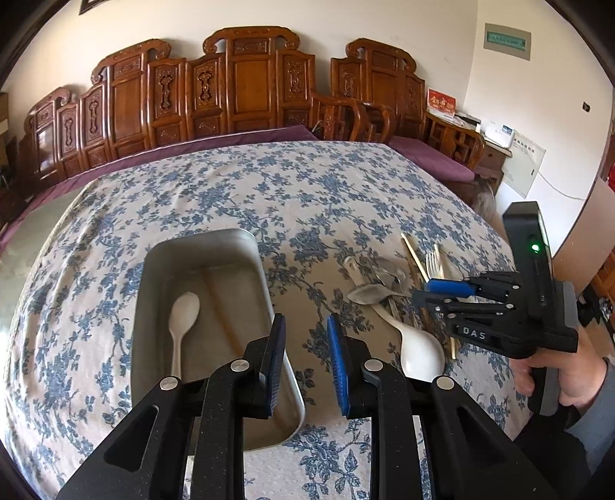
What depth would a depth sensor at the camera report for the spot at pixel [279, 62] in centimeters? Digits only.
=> 92.6
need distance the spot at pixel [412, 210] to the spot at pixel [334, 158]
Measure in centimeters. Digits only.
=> 25.8
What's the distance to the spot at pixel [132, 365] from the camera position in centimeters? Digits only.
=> 12.7
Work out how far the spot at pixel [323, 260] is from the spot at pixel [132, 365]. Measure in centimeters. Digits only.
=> 24.1
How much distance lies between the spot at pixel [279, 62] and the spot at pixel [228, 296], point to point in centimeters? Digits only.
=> 130.2
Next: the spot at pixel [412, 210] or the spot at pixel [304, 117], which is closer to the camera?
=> spot at pixel [412, 210]
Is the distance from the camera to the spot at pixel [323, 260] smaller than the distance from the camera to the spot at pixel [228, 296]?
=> No
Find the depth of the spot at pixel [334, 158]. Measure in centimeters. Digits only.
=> 56.1
